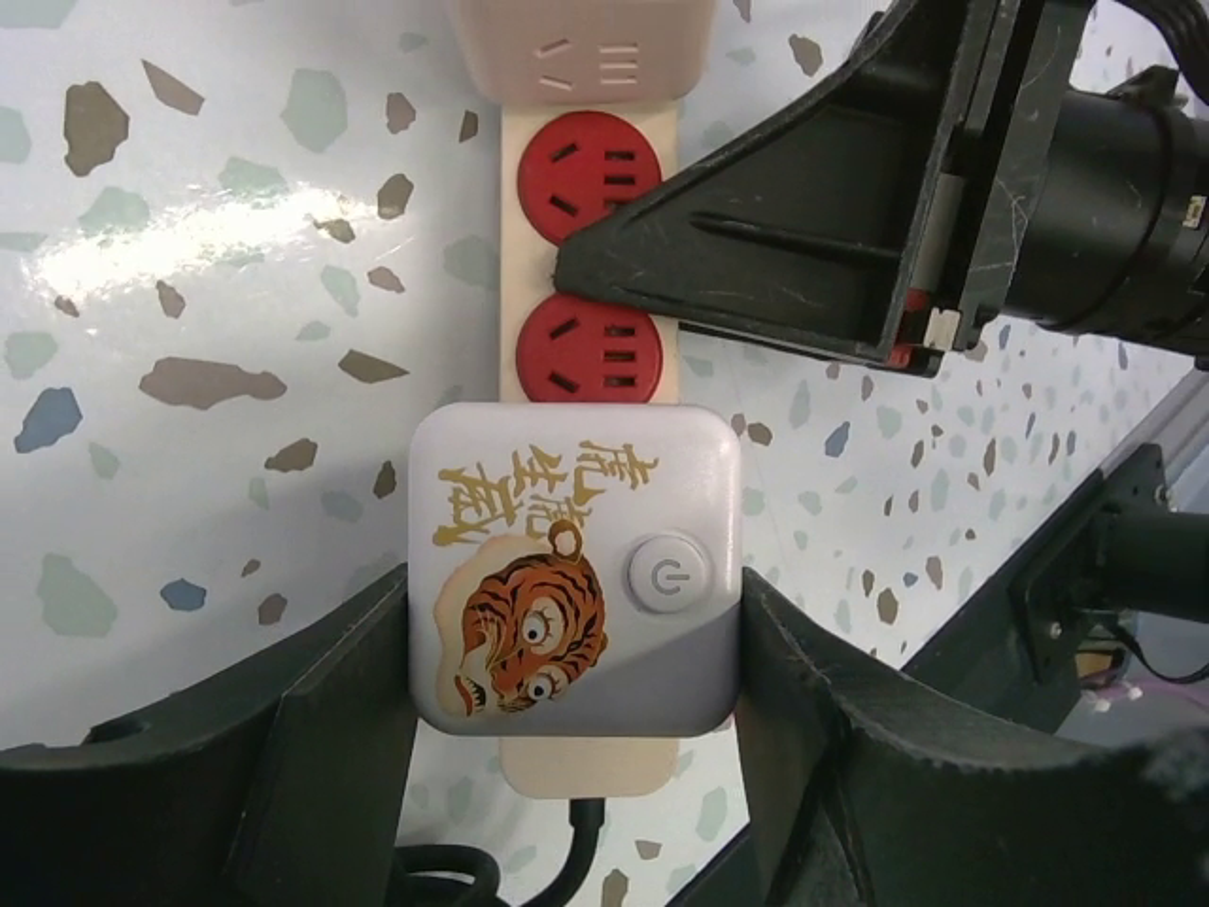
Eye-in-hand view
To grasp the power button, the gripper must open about 1.3 centimeters.
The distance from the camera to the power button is 11.9 centimeters.
